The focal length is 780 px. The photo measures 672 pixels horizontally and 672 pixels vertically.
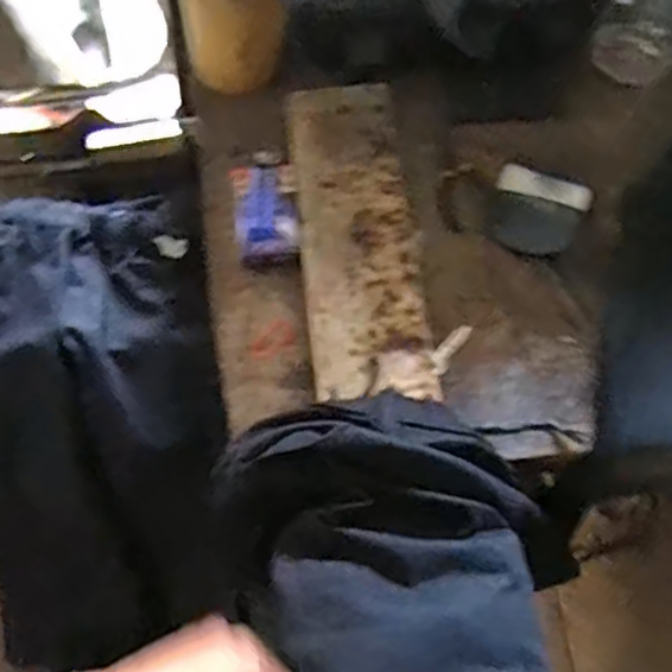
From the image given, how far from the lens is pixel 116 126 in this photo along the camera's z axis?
1.208 m

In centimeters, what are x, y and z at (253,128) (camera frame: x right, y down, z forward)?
(-7.9, -19.7, 74.0)

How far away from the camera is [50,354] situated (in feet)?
3.494

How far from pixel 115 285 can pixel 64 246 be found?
90 millimetres

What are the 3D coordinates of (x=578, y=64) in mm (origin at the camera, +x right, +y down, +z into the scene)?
(231, -259, 760)

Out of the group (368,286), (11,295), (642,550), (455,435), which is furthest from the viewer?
(642,550)

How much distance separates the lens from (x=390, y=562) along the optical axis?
56.0 centimetres

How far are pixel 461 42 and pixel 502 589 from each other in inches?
18.93

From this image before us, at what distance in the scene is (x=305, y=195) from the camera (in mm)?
701

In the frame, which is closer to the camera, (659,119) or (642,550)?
(659,119)

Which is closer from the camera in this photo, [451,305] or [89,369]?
[451,305]

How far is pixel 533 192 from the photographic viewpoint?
0.739 meters

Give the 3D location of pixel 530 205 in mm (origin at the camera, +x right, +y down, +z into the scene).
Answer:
(180, -121, 737)

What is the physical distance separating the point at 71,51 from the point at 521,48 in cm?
74.9

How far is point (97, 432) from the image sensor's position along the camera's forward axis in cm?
111.6

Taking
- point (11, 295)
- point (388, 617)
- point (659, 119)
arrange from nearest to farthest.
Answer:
point (388, 617), point (659, 119), point (11, 295)

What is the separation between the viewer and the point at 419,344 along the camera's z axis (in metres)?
0.667

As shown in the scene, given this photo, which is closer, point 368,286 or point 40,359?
point 368,286

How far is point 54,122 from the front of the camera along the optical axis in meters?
1.216

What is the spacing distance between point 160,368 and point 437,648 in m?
0.675

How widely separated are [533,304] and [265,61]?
13.00 inches

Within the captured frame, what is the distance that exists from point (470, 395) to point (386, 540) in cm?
15.9

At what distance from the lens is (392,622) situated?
0.543 m
